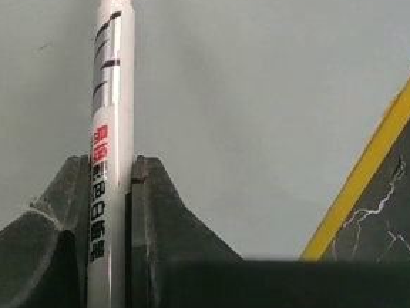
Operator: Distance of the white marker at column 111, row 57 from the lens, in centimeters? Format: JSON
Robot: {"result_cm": 14.3}
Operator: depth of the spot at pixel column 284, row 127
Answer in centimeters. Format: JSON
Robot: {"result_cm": 19.6}
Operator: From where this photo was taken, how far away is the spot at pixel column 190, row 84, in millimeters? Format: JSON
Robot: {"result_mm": 193}
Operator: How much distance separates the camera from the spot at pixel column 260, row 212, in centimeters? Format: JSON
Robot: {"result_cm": 21.8}
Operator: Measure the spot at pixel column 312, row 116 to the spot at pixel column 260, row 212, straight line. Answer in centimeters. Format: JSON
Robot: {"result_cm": 4.3}
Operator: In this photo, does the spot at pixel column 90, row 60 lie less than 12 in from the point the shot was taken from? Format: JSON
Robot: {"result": true}
